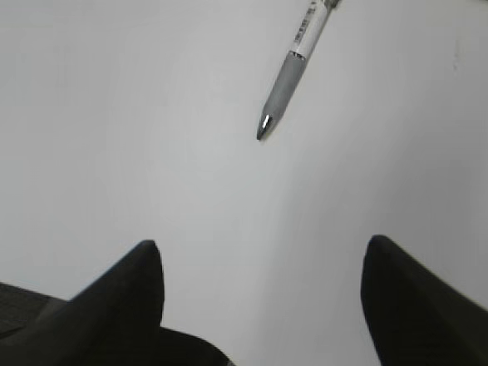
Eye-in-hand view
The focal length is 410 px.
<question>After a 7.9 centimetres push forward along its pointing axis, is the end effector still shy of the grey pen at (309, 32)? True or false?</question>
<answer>true</answer>
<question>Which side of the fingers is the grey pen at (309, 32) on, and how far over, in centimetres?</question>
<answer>right by 3.0 centimetres</answer>
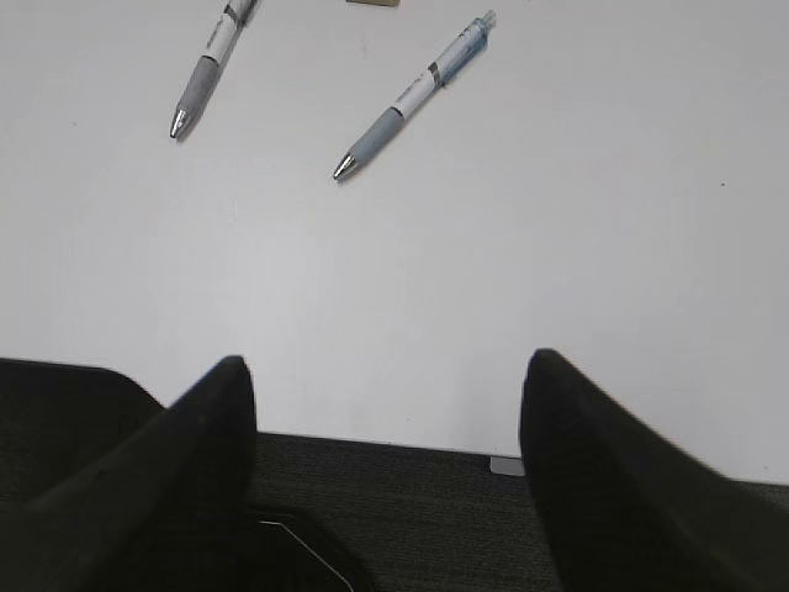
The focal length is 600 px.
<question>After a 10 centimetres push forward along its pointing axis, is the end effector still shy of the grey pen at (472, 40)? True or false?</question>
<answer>true</answer>
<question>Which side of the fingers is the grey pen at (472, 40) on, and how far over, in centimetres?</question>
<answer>right by 5.5 centimetres</answer>
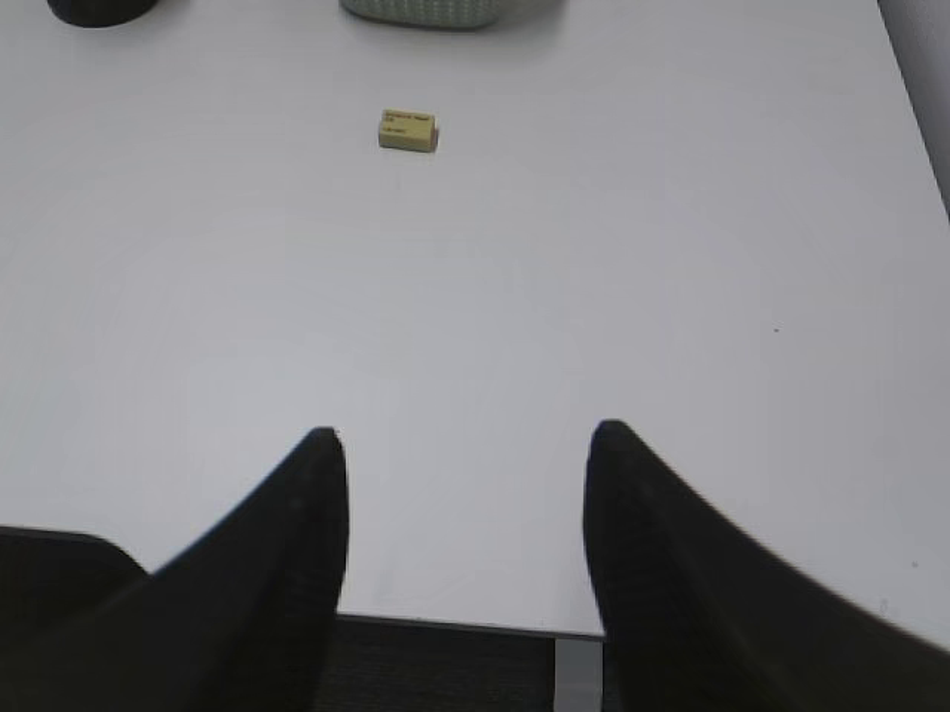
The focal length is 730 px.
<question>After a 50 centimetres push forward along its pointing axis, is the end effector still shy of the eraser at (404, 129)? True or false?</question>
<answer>false</answer>
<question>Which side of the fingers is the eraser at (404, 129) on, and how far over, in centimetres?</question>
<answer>left by 3.3 centimetres</answer>
